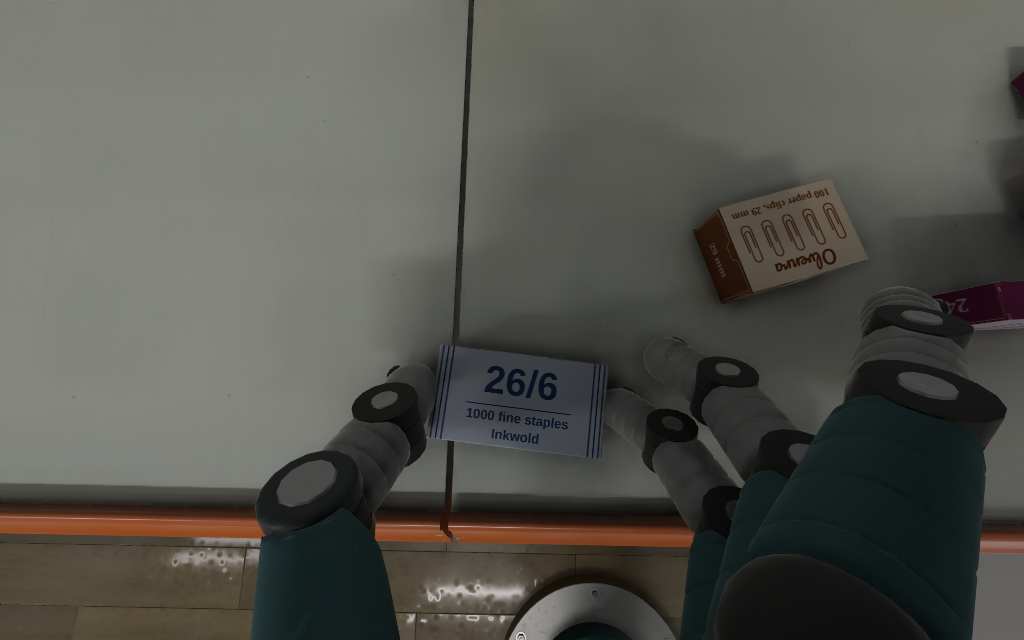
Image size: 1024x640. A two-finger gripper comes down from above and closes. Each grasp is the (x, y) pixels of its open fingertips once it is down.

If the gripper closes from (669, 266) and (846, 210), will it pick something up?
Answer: Yes

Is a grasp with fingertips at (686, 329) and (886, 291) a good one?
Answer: No

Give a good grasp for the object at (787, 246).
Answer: [[738, 188], [790, 311]]

